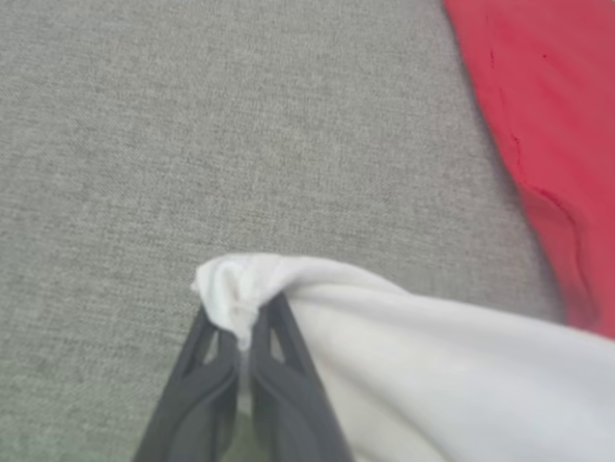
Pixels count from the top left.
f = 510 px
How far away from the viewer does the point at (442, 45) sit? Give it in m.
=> About 0.233 meters.
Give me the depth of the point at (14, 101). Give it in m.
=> About 0.158 meters.
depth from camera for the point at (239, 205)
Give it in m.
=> About 0.148 meters.
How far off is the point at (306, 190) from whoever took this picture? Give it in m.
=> About 0.157 meters.
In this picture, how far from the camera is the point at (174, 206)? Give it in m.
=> About 0.143 meters.
